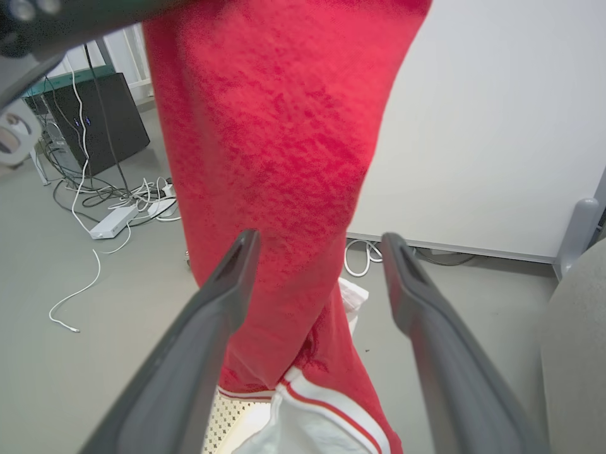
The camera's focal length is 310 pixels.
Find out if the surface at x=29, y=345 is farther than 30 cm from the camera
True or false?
True.
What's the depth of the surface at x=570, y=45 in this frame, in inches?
Estimated at 17.9 in.
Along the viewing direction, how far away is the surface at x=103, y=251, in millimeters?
That's 1118 mm.
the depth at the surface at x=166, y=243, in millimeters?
1101 mm from the camera.
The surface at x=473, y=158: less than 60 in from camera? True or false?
True.
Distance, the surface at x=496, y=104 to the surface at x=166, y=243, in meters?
That's roughly 1.042 m.
